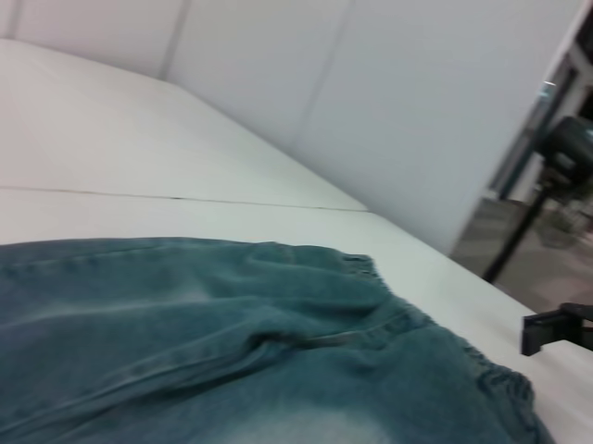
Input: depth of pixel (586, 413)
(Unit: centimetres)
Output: Its depth is about 57 centimetres.
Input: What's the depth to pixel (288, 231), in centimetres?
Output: Estimated at 69 centimetres.
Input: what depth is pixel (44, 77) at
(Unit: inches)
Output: Close to 35 inches.
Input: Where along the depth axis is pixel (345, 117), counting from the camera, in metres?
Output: Approximately 1.07 metres.
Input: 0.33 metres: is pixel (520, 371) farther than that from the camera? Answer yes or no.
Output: Yes.
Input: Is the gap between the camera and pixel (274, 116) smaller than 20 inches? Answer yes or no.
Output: No.
